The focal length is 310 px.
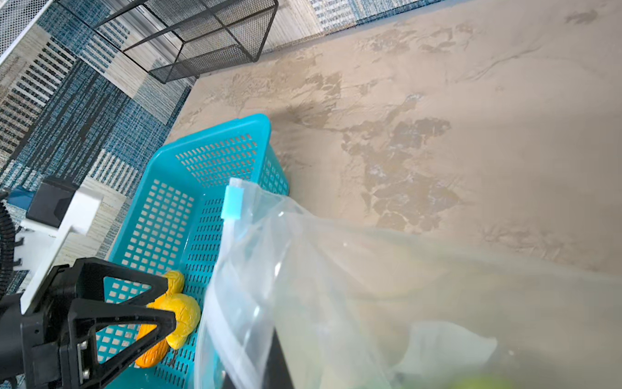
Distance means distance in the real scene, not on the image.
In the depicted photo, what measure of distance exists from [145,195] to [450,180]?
418 millimetres

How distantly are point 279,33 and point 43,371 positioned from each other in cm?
61.1

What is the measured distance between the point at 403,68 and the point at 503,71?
0.112m

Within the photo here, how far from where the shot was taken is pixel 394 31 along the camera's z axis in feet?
1.553

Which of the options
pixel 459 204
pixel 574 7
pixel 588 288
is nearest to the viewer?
pixel 588 288

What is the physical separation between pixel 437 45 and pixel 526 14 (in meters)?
0.088

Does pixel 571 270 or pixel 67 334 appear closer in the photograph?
pixel 67 334

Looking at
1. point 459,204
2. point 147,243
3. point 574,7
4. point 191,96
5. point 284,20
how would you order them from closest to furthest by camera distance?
point 459,204 < point 574,7 < point 147,243 < point 284,20 < point 191,96

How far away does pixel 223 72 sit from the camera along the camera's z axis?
713 mm

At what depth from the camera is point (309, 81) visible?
524 millimetres

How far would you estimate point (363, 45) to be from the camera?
0.494 m

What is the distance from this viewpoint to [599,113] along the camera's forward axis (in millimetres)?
306

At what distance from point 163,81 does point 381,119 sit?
1.736 ft

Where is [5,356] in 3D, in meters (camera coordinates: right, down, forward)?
(-0.212, 0.107, 0.191)

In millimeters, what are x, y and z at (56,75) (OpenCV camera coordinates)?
(-553, -242, 574)

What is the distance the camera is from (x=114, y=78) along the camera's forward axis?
2.205 ft

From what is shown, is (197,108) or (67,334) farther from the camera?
(197,108)

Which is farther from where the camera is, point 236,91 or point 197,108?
point 197,108

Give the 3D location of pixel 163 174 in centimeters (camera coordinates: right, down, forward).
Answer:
(-24.7, -3.2, 48.5)

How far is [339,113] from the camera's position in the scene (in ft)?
1.499

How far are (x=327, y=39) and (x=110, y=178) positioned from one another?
585mm

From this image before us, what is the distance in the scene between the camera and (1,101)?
0.503 meters

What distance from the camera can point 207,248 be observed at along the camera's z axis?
0.475m
